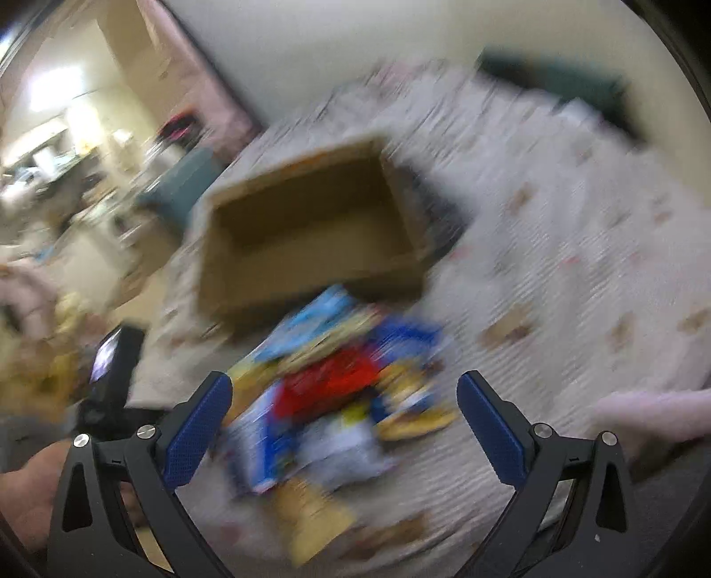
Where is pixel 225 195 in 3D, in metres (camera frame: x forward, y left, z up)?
(0.405, 0.198, 0.168)

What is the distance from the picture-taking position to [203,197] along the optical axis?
693 millimetres

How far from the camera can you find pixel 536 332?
0.738 feet

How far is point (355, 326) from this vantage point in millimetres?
222

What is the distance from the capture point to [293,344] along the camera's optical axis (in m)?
0.23

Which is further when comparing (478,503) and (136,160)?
(136,160)

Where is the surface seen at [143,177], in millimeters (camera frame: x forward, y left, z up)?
(768, 770, 454)

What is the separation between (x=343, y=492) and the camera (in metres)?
0.20

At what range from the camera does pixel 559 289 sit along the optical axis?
232 mm

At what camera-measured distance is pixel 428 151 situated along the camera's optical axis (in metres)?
0.53

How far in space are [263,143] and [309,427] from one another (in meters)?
1.15

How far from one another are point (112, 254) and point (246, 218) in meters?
2.72

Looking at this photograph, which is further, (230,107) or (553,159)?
(230,107)

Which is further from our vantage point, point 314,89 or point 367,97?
point 314,89

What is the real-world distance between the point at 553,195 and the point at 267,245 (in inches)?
18.75

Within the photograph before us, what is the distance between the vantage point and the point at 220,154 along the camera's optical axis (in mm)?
884

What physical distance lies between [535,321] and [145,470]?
31.1 cm

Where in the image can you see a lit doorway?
[86,127]
